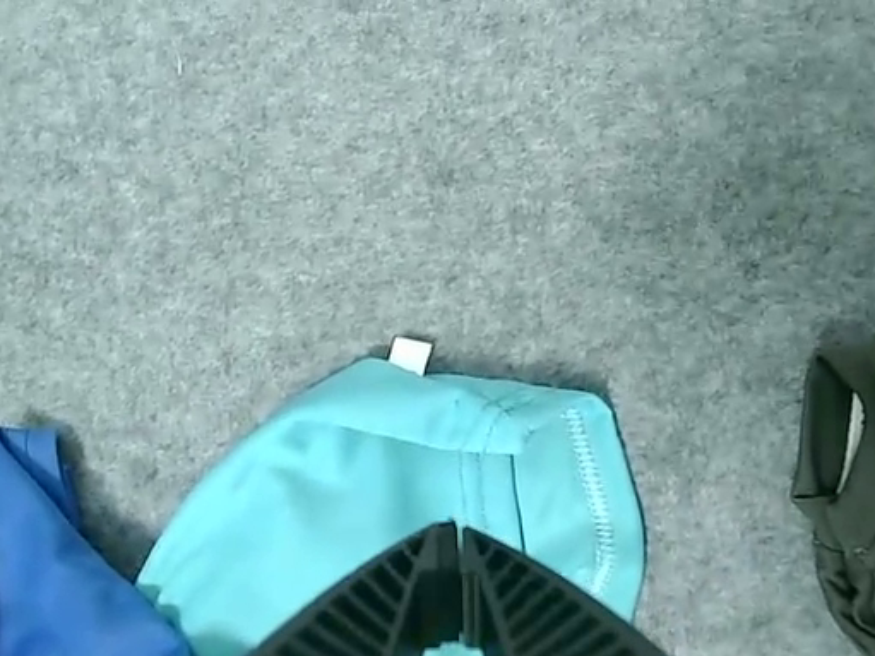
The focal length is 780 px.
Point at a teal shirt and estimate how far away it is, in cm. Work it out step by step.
Position in the image: (389, 497)
Edges: (160, 538), (628, 469)
Apparent size = sqrt((628 - 160)^2 + (538 - 469)^2) = 473 px
True size: about 15.4 cm
Depth = focal length * true size / apparent size = 780 * 15.4 / 473 = 25.4 cm
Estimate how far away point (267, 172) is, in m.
0.26
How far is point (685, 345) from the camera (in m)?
0.24
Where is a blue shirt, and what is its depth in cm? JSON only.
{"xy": [28, 636], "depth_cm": 25.5}
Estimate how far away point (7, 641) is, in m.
0.26
